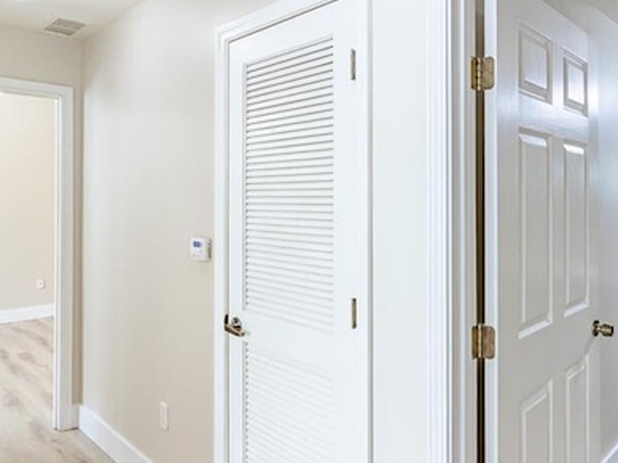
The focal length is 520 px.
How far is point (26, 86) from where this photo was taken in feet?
11.0

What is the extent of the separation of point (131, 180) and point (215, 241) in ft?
3.12

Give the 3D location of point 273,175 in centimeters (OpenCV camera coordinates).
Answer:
(-12, -19, 190)

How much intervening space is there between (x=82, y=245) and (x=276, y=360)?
6.98ft

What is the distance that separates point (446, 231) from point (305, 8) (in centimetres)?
92

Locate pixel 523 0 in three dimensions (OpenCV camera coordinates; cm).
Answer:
(62, -67, 147)

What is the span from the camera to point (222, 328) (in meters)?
2.13

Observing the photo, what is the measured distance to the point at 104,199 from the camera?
10.6 ft

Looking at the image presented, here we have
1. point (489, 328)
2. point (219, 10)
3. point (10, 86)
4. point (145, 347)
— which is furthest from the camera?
point (10, 86)

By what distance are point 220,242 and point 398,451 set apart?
1112 millimetres

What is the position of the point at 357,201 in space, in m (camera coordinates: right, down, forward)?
(0.15, -0.09, 1.54)

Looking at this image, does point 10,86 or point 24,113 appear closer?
point 10,86

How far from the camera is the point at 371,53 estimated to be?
1.51 metres

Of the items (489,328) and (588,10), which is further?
(588,10)

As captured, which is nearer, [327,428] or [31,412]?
[327,428]

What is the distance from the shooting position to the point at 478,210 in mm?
1367

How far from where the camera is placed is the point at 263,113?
1.94 metres

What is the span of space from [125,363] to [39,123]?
514 centimetres

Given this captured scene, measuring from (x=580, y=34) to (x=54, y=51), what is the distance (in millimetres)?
3016

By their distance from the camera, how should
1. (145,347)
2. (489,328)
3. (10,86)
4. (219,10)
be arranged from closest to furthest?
(489,328) → (219,10) → (145,347) → (10,86)

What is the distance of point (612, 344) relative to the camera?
95.1 inches

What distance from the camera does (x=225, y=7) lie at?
2.17 metres

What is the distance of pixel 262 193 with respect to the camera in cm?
195
